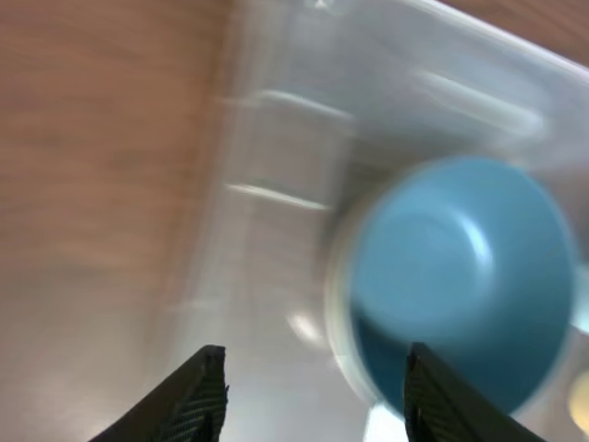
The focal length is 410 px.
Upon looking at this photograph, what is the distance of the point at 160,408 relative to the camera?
6.5cm

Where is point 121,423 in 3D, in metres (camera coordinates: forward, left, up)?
(0.061, 0.026, -0.030)

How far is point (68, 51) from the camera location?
0.266 m

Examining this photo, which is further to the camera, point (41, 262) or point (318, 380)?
point (318, 380)

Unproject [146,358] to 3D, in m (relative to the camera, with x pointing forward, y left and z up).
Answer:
(0.276, 0.100, -0.093)

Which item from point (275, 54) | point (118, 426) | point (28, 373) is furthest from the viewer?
point (275, 54)

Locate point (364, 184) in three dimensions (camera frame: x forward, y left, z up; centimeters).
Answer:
(31.5, -5.5, 2.8)

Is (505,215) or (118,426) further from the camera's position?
(505,215)

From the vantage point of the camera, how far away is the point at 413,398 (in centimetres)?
8.7

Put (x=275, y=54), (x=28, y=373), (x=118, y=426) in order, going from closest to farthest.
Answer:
(x=118, y=426) < (x=28, y=373) < (x=275, y=54)

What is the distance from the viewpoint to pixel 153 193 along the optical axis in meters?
0.278

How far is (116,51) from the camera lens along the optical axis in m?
0.273

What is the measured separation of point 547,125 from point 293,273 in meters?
0.193

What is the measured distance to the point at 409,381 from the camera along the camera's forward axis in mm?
91

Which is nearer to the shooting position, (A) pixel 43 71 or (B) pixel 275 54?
(A) pixel 43 71

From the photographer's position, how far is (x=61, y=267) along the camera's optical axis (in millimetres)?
264

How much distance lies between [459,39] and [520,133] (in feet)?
0.337

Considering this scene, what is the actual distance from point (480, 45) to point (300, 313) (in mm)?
207

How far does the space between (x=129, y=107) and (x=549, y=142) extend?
284mm

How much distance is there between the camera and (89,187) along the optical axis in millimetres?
268

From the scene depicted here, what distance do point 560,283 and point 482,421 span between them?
9.90 inches

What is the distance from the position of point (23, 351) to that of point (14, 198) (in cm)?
9.6

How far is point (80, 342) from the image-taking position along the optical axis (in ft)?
0.873
